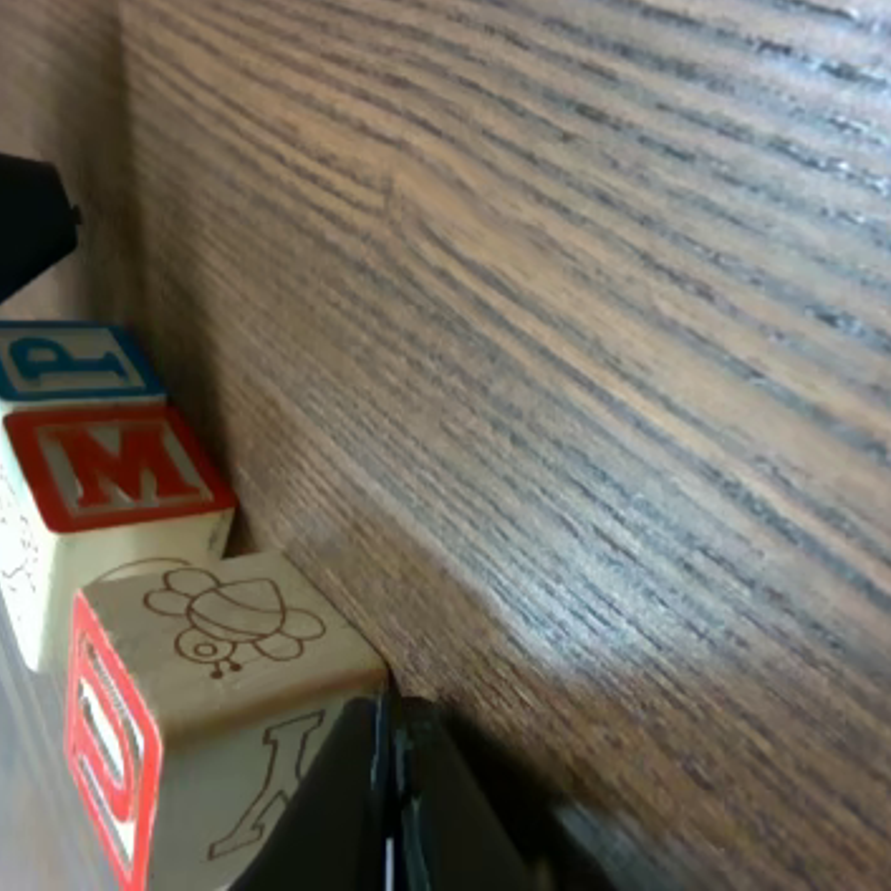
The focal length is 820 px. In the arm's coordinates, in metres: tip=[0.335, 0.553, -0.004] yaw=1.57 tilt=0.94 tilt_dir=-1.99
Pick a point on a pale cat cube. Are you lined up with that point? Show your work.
Pale cat cube: at (225, 662)
Spot straight below the gripper: (428, 721)
Offset right in the picture ≈ -0.015 m
Offset up in the picture ≈ 0.007 m
Picture right, in the arm's axes = (cos(yaw), sin(yaw)) = (cos(1.57), sin(1.57)) = (0.001, 1.000)
Picture up, in the arm's axes = (-sin(yaw), cos(yaw)) = (-1.000, 0.001)
Move = offset right · picture right + offset up · picture up = -0.015 · (0.001, 1.000) + 0.007 · (-1.000, 0.001) = (-0.007, -0.015) m
Goal = tip + move = (0.335, 0.553) + (-0.007, -0.015) = (0.328, 0.538) m
Distance to move = √((-0.007)² + (-0.015)²) = 0.017 m
Lined up (within 0.02 m)? 0.017 < 0.02, so yes
